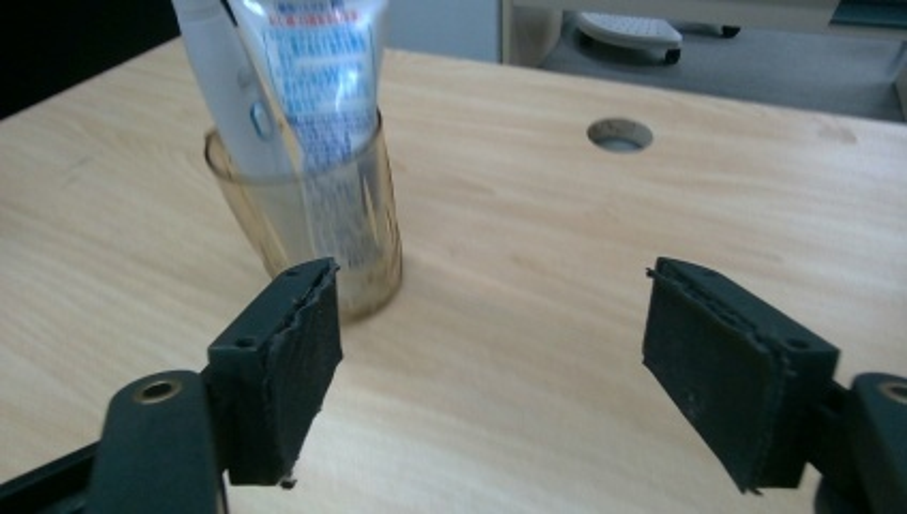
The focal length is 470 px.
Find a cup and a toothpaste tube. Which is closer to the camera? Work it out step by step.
Cup: pixel (315, 215), depth ≈ 20.2 cm
Toothpaste tube: pixel (313, 37), depth ≈ 17.9 cm
Compare the depths: 17.9 < 20.2
Closer: toothpaste tube
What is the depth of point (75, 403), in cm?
23.0
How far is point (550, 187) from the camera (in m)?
0.32
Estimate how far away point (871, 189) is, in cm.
29.5
